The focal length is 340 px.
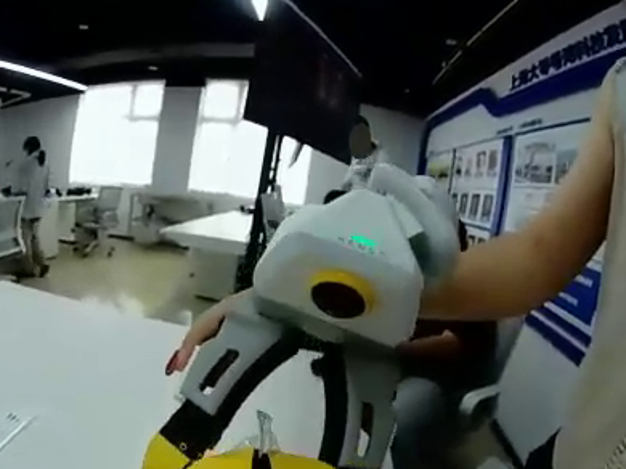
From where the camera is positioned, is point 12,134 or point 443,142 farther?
point 12,134

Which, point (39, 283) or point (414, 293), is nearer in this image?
point (414, 293)

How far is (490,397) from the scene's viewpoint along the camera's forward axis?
0.972 m

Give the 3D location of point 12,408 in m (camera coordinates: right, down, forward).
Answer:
(-0.477, 0.261, 0.327)

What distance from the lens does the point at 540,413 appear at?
1.415 metres

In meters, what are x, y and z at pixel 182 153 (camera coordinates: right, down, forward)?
(-1.928, -1.289, 4.812)

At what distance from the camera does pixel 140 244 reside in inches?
188.57

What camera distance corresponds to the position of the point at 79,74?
4.167 metres

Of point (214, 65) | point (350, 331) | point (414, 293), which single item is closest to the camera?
point (414, 293)

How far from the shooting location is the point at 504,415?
172.2cm

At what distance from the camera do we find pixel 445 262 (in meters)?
0.147

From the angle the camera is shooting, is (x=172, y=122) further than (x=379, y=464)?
Yes

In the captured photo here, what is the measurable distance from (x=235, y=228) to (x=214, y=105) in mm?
3026

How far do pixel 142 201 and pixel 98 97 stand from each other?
213.6 cm

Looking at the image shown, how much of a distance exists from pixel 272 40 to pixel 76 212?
4.583m

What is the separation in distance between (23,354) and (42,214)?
323.8cm

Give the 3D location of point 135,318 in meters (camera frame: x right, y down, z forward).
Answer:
(-0.457, 0.209, 0.773)

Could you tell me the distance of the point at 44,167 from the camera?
2640 mm

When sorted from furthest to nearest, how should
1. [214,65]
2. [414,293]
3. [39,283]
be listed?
[214,65], [39,283], [414,293]

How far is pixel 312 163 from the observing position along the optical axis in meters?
4.774

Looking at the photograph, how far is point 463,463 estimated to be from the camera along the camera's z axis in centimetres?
142.6

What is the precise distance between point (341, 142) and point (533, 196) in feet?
5.315

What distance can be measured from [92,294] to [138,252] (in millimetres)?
1833
